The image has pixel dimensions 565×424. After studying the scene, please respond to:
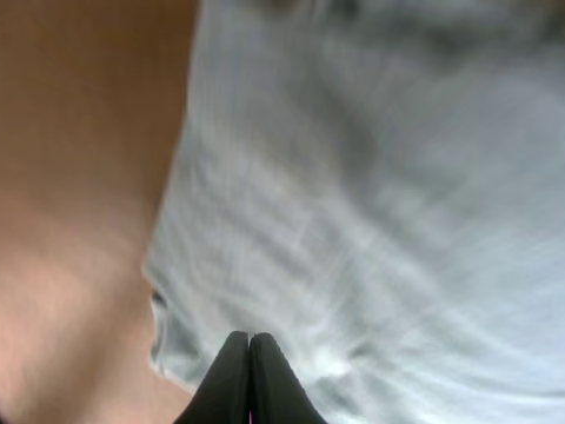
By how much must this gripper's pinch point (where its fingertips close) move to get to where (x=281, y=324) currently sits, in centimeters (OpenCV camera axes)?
(0.8, 3.0, 12.5)

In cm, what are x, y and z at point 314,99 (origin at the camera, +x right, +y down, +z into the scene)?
(1.6, -5.5, 19.0)

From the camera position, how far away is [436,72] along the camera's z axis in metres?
0.164

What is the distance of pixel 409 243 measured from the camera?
18.0cm

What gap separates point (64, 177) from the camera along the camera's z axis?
0.297 metres

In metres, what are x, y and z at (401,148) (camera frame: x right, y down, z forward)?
(0.053, -0.028, 0.175)

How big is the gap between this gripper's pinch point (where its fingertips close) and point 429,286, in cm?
11.3

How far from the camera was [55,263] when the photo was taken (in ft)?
1.056

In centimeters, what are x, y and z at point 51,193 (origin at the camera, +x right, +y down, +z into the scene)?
(-19.7, -1.6, 30.9)

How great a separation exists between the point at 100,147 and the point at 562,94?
0.266m

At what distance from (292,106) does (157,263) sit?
14.0 cm

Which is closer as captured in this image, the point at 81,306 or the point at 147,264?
the point at 147,264

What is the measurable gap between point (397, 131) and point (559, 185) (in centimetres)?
6.3

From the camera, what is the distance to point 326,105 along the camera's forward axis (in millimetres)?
188

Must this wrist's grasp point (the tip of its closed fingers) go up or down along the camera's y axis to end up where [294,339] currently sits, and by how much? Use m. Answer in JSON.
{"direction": "down", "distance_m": 0.037}

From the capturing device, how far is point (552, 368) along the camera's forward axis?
0.162 meters

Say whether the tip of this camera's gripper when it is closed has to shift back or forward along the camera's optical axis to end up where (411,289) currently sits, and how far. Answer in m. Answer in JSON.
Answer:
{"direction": "forward", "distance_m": 0.088}

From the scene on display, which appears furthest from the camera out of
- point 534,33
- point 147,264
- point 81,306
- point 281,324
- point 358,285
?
point 81,306

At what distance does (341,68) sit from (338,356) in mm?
145

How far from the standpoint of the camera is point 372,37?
0.569 ft

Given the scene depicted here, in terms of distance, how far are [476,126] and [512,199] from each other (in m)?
0.032

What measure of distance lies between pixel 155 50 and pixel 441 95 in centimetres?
16.9

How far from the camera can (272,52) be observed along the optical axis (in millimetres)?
197

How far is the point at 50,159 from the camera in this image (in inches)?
11.91

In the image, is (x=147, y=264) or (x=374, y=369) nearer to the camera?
(x=374, y=369)

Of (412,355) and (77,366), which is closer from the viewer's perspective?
(412,355)

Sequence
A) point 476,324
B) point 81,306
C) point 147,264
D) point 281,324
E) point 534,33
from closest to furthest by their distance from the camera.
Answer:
1. point 534,33
2. point 476,324
3. point 281,324
4. point 147,264
5. point 81,306
